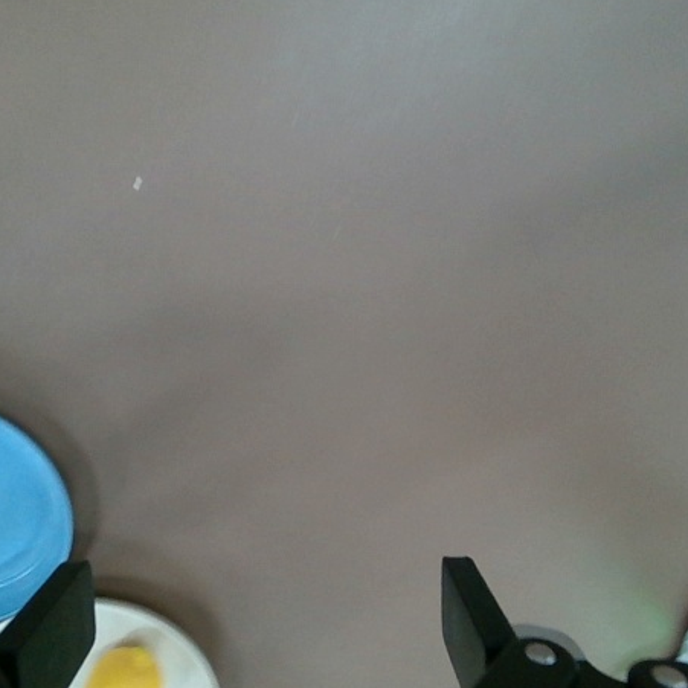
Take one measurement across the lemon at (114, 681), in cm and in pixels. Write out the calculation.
Actual span ~ 6.1 cm
Edge pixels: (87, 681), (162, 681)
Apparent span = 162 - 87 = 75 px
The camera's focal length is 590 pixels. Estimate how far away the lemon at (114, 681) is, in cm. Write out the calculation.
Depth = focal length * actual span / apparent span = 590 * 6.1 / 75 = 48.0 cm
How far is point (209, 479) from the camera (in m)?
0.485
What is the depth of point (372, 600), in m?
0.523
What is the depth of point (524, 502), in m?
0.499
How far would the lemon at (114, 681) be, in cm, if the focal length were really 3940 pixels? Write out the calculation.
Depth = focal length * actual span / apparent span = 3940 * 6.1 / 75 = 320.5 cm
